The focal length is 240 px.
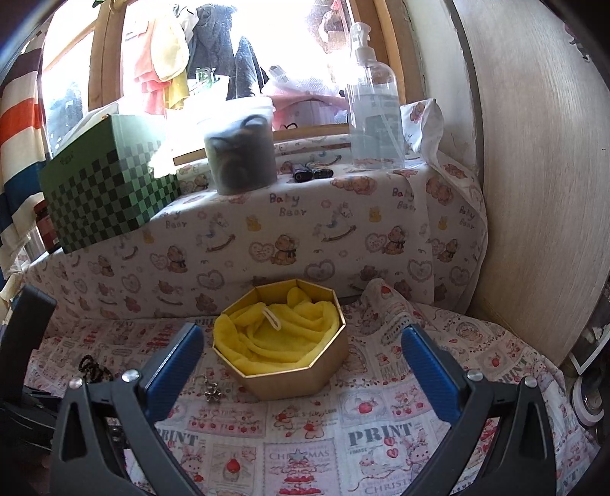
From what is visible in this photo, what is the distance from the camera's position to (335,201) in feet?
0.778

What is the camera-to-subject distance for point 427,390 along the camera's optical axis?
0.071 metres

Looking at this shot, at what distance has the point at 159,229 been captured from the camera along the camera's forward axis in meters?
0.234

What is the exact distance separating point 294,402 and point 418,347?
0.131 metres

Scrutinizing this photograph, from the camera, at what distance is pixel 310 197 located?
234mm

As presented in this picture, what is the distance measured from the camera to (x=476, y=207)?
0.215 metres

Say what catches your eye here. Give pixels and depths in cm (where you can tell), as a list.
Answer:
- lidded tub [240,149]: 22.5 cm
- clear pump bottle [376,111]
- green checkered box [111,191]: 18.0 cm

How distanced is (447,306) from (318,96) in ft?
1.392

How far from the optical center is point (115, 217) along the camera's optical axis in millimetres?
196

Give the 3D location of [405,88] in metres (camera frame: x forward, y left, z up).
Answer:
(0.273, -0.163, 0.270)

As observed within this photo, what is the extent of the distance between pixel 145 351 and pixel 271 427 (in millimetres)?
191

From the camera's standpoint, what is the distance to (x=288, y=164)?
31.7 cm

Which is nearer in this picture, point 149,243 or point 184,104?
point 149,243

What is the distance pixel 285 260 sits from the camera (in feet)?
0.877

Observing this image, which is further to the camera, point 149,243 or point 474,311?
point 474,311

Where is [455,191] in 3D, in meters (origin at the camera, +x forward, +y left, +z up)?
(0.237, -0.189, 0.083)

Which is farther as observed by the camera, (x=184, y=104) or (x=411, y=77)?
(x=184, y=104)

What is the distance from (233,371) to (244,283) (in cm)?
12.0
